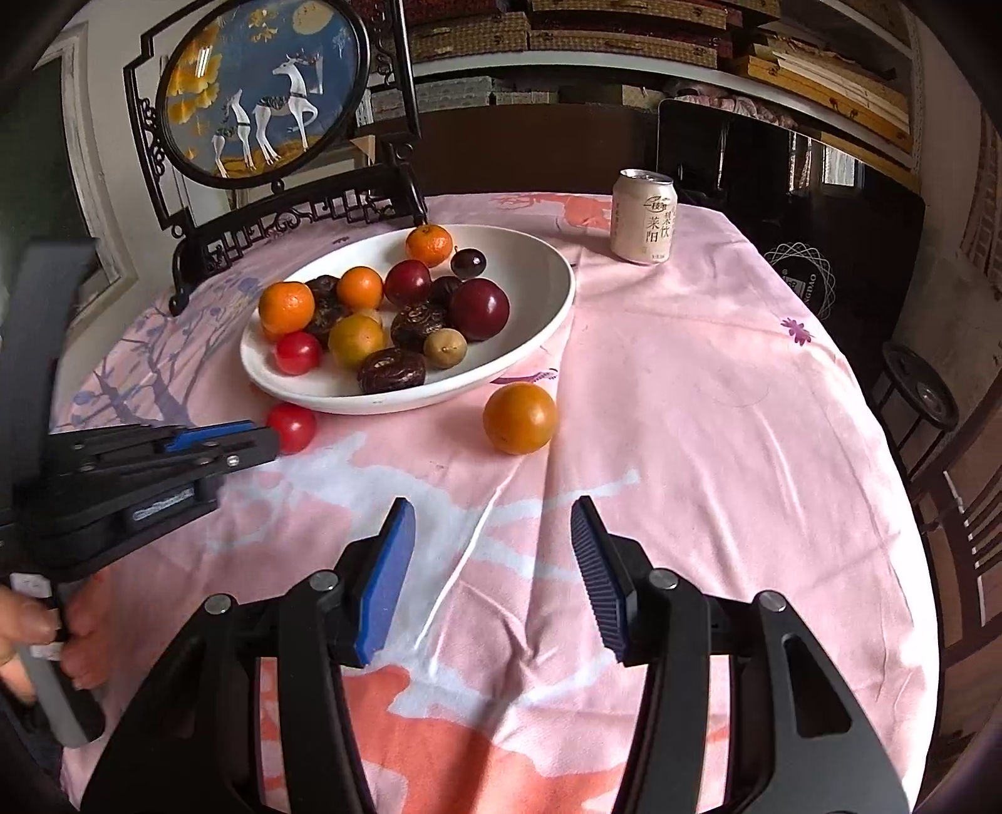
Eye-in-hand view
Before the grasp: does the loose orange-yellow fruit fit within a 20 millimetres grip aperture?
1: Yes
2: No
2: No
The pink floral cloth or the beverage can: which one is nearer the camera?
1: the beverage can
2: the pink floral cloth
2: the pink floral cloth
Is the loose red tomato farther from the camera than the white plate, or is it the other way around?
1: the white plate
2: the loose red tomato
1: the white plate
